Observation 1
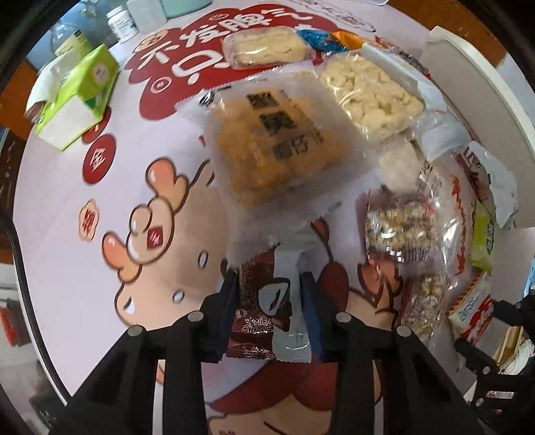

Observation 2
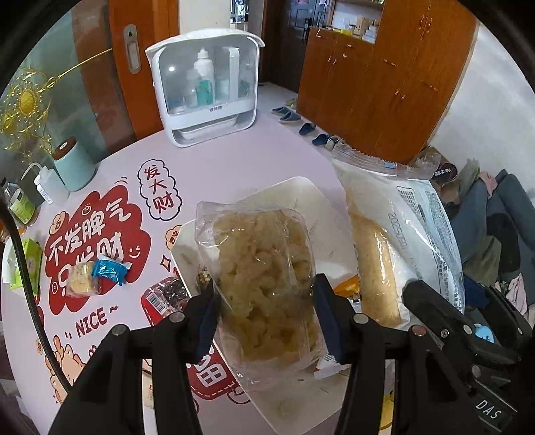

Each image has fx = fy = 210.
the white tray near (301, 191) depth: 14 in
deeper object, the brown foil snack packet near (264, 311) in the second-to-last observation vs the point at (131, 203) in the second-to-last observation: the point at (131, 203) in the second-to-last observation
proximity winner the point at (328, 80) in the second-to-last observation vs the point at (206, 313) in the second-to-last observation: the point at (206, 313) in the second-to-last observation
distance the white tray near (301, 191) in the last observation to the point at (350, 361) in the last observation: 12 in
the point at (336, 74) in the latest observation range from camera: 54 in
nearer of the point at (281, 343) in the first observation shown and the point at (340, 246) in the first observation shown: the point at (281, 343) in the first observation shown
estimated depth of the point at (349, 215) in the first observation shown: 5 in
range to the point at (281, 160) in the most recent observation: 19 in
